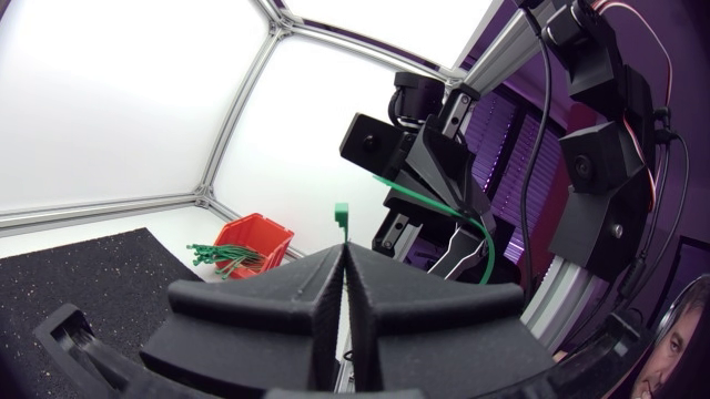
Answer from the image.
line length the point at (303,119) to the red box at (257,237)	420 mm.
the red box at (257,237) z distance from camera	732 mm.
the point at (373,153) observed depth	218 mm.
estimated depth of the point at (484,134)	2330 mm.
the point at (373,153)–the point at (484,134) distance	2601 mm.
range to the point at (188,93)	623 mm.
